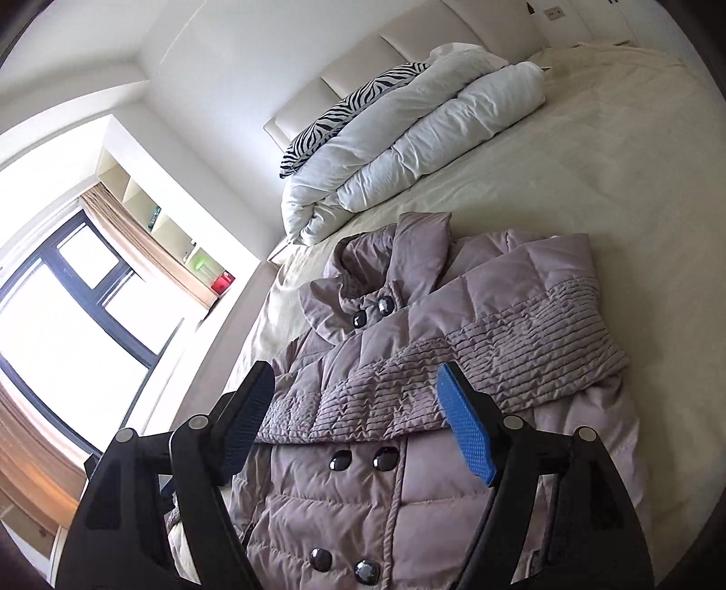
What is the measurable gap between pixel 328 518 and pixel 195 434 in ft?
0.748

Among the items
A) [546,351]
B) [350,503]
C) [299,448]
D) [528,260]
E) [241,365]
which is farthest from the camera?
[241,365]

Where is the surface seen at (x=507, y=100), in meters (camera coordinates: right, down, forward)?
(0.383, -0.480, 0.505)

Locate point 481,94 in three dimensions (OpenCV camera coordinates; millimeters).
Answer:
(322, -503, 529)

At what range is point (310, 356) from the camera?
0.433 metres

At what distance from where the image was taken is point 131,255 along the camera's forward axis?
6.741 feet

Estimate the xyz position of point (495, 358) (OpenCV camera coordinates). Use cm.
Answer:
(12.0, 5.7, 21.4)

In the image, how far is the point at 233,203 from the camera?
2.145 metres

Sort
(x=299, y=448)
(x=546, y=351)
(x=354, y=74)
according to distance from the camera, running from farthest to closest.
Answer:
1. (x=354, y=74)
2. (x=299, y=448)
3. (x=546, y=351)

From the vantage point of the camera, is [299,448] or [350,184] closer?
[299,448]

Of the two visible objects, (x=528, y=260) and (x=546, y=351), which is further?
(x=528, y=260)

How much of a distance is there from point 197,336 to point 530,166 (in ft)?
7.633

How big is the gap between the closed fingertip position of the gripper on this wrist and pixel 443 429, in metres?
0.139

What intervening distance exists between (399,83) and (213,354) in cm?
153.6

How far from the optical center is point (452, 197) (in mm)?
539

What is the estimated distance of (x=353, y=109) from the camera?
0.710m

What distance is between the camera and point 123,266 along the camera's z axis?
6.901 feet

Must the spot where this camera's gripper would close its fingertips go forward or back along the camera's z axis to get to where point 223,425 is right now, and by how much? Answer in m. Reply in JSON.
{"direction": "back", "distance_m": 0.057}

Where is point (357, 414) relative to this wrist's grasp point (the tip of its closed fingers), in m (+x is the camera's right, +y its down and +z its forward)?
(0.002, 0.088, 0.138)

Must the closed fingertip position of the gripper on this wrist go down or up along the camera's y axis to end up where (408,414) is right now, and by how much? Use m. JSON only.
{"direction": "down", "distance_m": 0.076}

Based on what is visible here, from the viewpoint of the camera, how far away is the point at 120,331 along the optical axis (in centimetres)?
190.4

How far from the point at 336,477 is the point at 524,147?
0.661 meters

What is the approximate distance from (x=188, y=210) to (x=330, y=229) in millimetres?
1673

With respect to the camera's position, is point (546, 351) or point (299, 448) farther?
point (299, 448)

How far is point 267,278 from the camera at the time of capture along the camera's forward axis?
2016 millimetres

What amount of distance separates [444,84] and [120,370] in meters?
2.913

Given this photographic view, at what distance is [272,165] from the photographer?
1.973 metres
